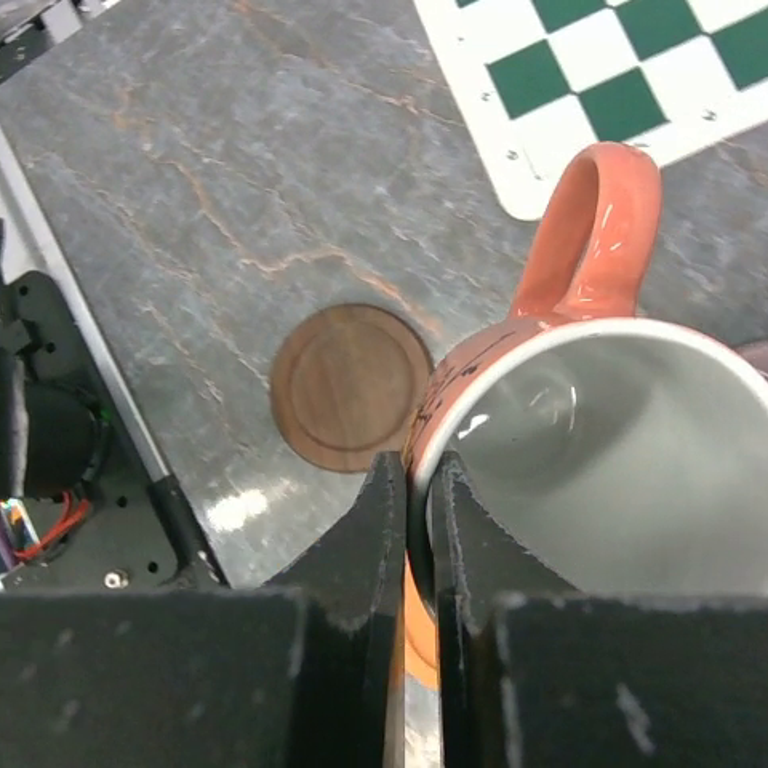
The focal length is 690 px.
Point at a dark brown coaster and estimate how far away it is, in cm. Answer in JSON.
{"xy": [351, 372], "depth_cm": 36.7}
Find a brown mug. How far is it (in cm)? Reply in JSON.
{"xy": [620, 431], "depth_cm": 18.3}
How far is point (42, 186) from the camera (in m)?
0.419
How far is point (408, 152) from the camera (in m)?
0.381
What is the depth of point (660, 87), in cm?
36.1
